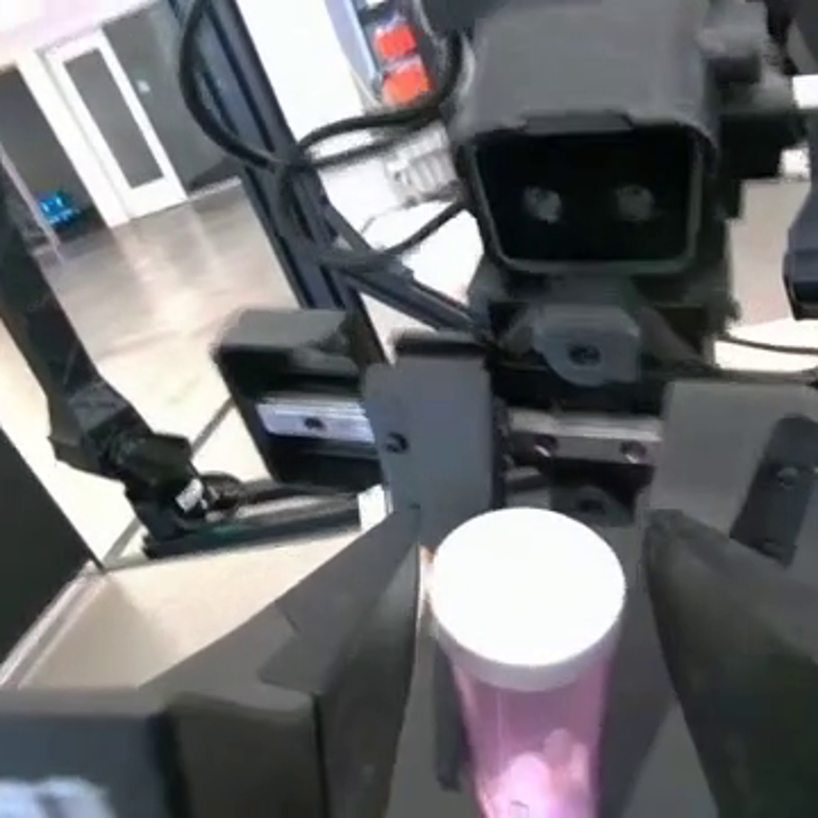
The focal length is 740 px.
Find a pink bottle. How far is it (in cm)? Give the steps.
Pixel: (530, 589)
Opposite edges: (453, 663), (607, 663)
Size in pixels = 607 - 453 = 154 px
True size ≈ 2.1 cm
Depth = focal length * true size / size in pixels = 740 * 2.1 / 154 = 10.1 cm
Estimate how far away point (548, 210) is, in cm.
15.0
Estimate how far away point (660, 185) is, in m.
0.141
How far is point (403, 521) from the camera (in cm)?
10.0
